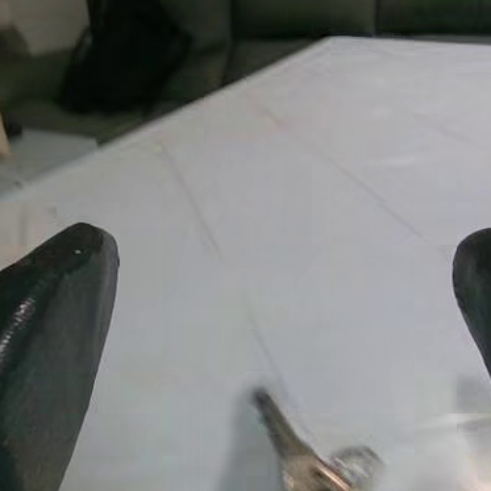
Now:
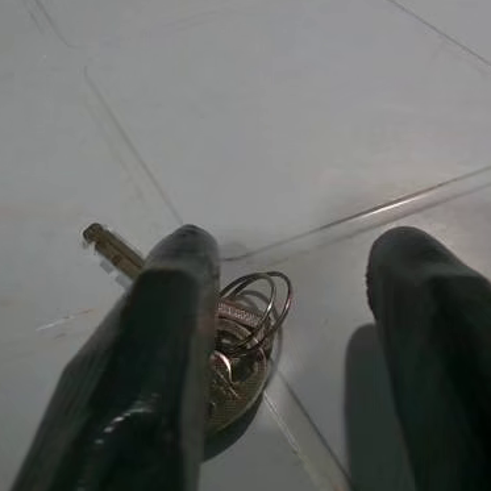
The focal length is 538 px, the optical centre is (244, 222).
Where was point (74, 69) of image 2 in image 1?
[221, 256]
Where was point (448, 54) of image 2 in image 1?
hidden
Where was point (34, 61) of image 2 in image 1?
[195, 247]
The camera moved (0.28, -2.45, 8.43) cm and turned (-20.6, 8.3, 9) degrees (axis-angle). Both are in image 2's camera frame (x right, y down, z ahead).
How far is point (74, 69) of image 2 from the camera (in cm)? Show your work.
In image 1: (221, 256)
Lens distortion: small
With the camera's turn undone = (221, 256) rotated by (20.6, -8.3, -9) degrees = (129, 67)
Disparity in x = 129 - 74 = 55 px
Pixels from centre = 129 - 244 = -115 px
Depth = (focal length * move right - pixels from centre * move ahead) / disparity = (538 * 0.28 - (-115) * 8.43) / 55 = (150.64 - (-969.45)) / 55 = 1120.09 / 55 = 20.4 cm
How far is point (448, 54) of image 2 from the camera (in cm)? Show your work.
In image 1: hidden, so can't triangulate
Depth ≈ 17.9 cm
